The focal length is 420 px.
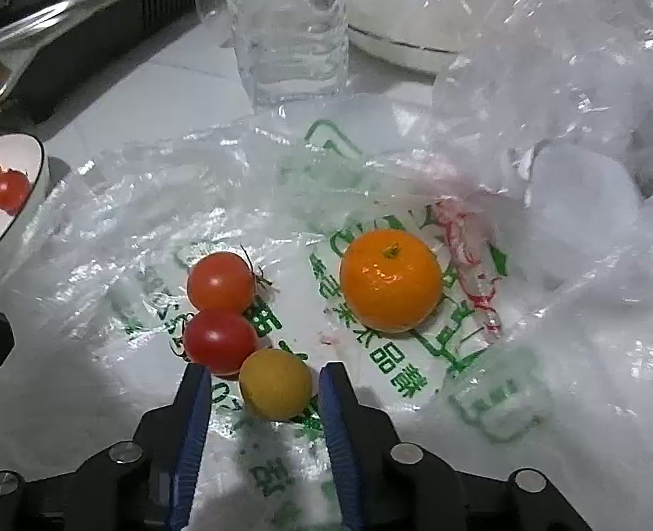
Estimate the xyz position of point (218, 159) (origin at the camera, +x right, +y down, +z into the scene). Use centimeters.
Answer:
(-4.9, -5.0, 18.6)

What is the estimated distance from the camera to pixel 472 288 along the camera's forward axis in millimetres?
159

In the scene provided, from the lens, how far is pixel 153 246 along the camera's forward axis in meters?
0.19

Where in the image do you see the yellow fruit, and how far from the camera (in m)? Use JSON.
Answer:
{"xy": [275, 392], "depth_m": 0.133}

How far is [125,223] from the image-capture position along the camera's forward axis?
0.18m

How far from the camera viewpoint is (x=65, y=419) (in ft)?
0.47

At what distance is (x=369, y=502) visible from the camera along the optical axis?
7.2cm

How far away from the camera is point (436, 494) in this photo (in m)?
0.07

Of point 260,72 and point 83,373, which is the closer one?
point 83,373

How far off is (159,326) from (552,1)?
0.709ft

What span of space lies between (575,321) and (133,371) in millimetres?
181

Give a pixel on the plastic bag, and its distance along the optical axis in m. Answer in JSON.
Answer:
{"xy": [406, 377], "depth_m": 0.156}

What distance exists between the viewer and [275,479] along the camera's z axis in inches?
5.26

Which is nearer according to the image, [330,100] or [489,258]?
[489,258]

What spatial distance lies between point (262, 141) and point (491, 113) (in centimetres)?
10.5

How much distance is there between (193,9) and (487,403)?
1.799 feet

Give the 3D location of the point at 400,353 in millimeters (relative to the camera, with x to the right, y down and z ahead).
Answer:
(30, 35, 162)

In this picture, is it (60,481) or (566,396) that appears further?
(566,396)

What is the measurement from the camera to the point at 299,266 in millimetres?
188
